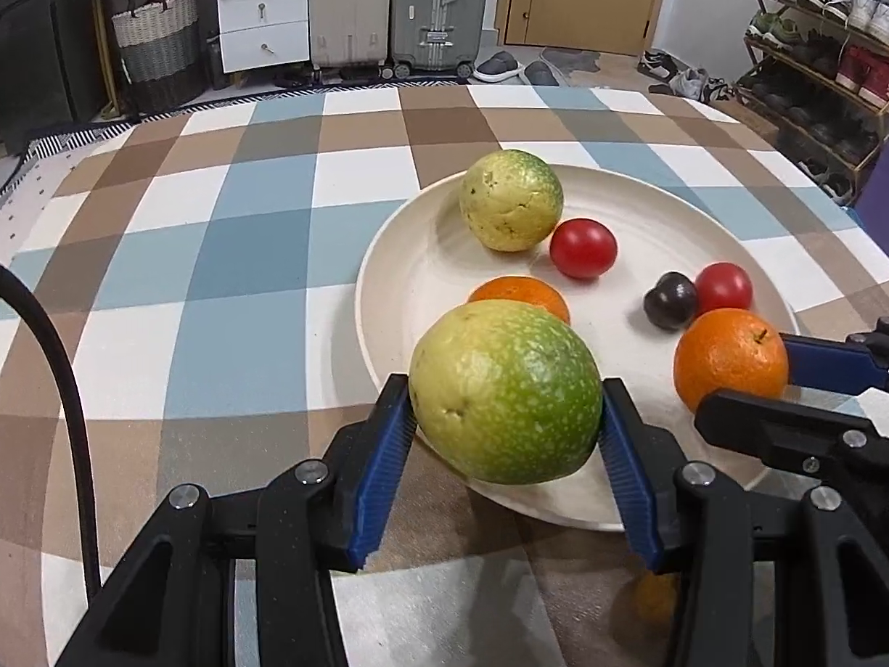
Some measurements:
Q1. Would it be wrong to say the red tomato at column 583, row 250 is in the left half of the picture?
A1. yes

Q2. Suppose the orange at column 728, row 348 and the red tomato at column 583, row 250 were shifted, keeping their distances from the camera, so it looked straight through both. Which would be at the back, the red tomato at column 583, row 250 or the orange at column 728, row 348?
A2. the red tomato

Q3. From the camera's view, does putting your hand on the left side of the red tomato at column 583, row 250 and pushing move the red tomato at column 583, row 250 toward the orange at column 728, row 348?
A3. yes

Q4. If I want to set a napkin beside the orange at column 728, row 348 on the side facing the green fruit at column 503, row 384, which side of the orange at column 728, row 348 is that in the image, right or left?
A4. left

